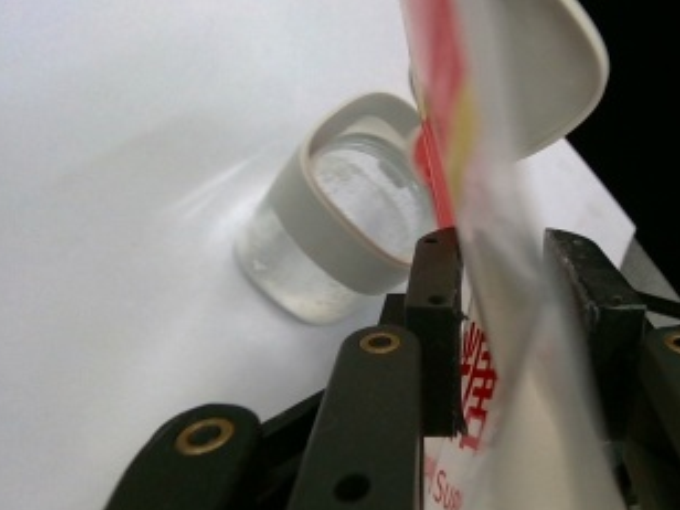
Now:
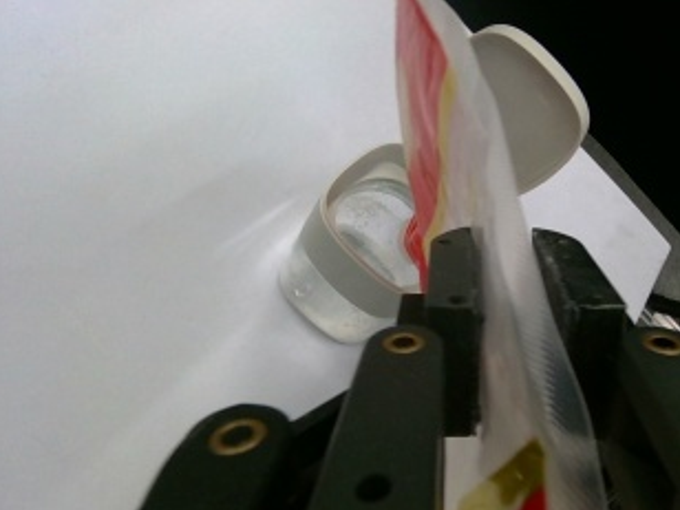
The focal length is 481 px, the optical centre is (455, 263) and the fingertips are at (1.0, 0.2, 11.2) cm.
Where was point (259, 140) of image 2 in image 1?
[208, 88]
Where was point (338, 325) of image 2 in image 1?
[309, 304]
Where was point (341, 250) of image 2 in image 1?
[325, 212]
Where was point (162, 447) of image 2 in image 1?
[105, 444]
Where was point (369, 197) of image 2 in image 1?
[344, 158]
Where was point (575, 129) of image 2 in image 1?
[592, 79]
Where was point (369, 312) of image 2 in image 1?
[351, 287]
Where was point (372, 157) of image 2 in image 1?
[353, 110]
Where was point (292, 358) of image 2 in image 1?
[251, 342]
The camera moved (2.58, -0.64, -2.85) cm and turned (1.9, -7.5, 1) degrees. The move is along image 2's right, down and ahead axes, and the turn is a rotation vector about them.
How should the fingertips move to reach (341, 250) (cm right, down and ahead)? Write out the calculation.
In image 1: (325, 212)
Lens distortion: small
Corrected for the turn = (325, 212) rotated by (-1.9, 7.5, -1) degrees = (390, 231)
Disparity in x = 390 − 341 = 49 px
Pixels from centre = 390 − 455 = -65 px
Depth = (focal length × move right − pixels from centre × move ahead) / disparity = (481 × 2.58 − (-65) × (-2.85)) / 49 = (1240.98 − 185.25) / 49 = 1055.73 / 49 = 21.5 cm
Right of the camera = (x − centre x) × depth / focal length = (341 − 455) × 21.5 / 481 = -5.1 cm
Down from the camera = (y − centre y) × depth / focal length = (250 − 263) × 21.5 / 481 = -0.6 cm
Offset = (right, down, depth) − fingertips = (-5.1, -0.6, 21.5) − (1.0, 0.2, 11.2) = (-6.1, -0.8, 10.3) cm
Between the fingers? no
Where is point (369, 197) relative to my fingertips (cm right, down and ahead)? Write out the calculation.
In image 1: (344, 158)
Lens distortion: small
Corrected for the turn = (344, 158) rotated by (-1.9, 7.5, -1) degrees = (408, 178)
Disparity in x = 408 − 369 = 39 px
Pixels from centre = 408 − 455 = -47 px
Depth = (focal length × move right − pixels from centre × move ahead) / disparity = (481 × 2.58 − (-47) × (-2.85)) / 39 = (1240.98 − 133.95) / 39 = 1107.03 / 39 = 28.4 cm
Right of the camera = (x − centre x) × depth / focal length = (369 − 455) × 28.4 / 481 = -5.1 cm
Down from the camera = (y − centre y) × depth / focal length = (197 − 263) × 28.4 / 481 = -3.9 cm
Offset = (right, down, depth) − fingertips = (-5.1, -3.9, 28.4) − (1.0, 0.2, 11.2) = (-6.1, -4.1, 17.2) cm
Between the fingers? no
